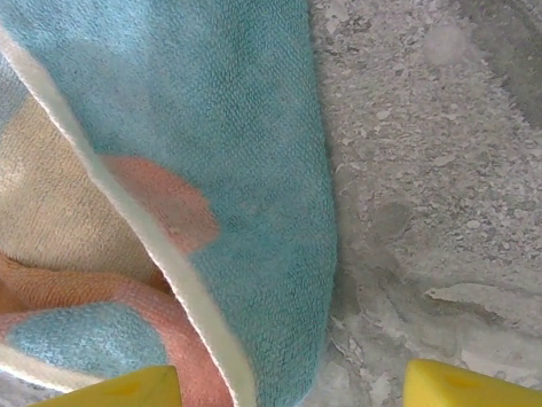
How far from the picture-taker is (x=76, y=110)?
0.133 meters

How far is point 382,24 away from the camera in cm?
13.8

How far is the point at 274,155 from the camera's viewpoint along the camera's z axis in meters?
0.140

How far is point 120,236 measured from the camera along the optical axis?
14.1 cm

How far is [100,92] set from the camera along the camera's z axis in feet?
0.439

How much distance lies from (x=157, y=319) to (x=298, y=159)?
0.204 feet

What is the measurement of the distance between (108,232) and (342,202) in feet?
0.242

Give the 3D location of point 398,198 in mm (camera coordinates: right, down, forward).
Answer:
(39, -1, 135)

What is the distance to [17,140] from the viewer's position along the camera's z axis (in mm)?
143

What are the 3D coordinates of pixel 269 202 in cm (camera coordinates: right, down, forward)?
(0.0, 0.0, 13.7)

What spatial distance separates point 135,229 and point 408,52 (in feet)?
0.311

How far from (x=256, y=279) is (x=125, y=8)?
0.084m

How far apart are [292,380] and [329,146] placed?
0.071m

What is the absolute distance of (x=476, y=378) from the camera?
79 millimetres

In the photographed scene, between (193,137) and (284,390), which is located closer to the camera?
(284,390)

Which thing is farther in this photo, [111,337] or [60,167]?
[60,167]

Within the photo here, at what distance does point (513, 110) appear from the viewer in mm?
125

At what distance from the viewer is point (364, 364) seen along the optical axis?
0.446ft

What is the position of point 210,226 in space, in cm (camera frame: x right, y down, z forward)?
(-1.7, 0.7, 12.8)

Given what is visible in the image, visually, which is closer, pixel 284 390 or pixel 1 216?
pixel 284 390
